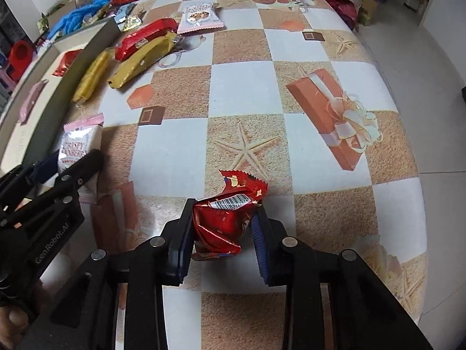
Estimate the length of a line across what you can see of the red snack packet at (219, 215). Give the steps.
Physical size ≈ 2.9 cm
Edge pixels: (194, 204), (245, 227)
Apparent size = √((245 - 194)² + (227 - 204)²) = 56 px
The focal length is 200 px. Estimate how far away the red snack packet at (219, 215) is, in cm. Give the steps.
Depth = focal length · physical size / apparent size = 200 · 2.9 / 56 = 10.4 cm
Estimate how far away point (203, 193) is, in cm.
13.5
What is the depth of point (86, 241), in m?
0.127
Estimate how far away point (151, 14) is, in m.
0.266
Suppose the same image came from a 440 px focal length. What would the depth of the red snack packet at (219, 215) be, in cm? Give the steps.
Depth = focal length · physical size / apparent size = 440 · 2.9 / 56 = 22.8 cm
